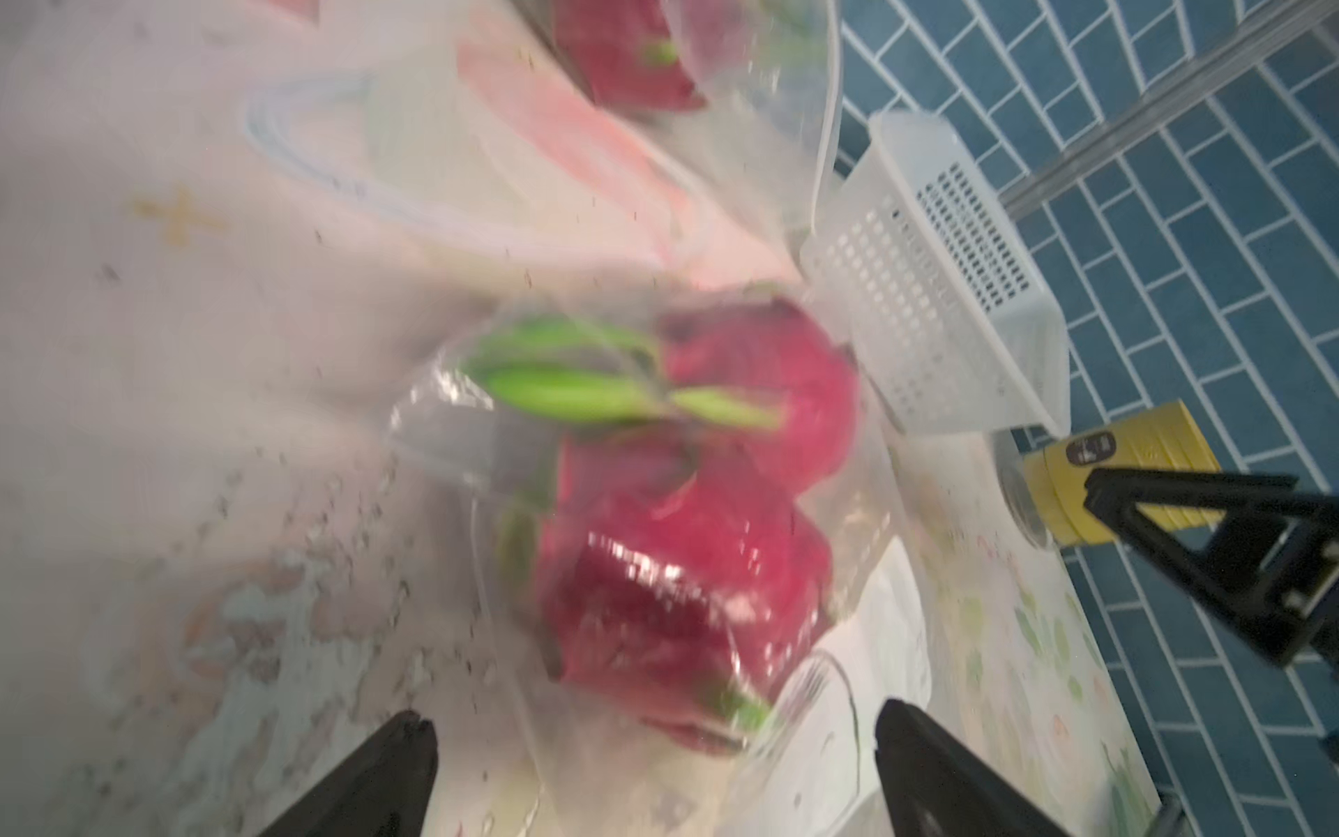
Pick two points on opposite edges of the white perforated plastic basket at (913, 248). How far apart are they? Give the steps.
Real size ~ 22.2 cm
Opposite edges: (858, 163), (1019, 425)
Apparent size = sqrt((1019 - 858)**2 + (425 - 163)**2) = 308 px
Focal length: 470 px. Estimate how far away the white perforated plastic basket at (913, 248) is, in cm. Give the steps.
Distance from the camera = focal length * real size / apparent size = 470 * 22.2 / 308 = 33.9 cm
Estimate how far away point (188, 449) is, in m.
0.141
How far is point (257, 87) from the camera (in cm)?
19.2
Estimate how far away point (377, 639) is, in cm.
15.2
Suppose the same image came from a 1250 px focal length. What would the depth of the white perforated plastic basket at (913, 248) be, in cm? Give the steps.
Distance from the camera = focal length * real size / apparent size = 1250 * 22.2 / 308 = 90.1 cm
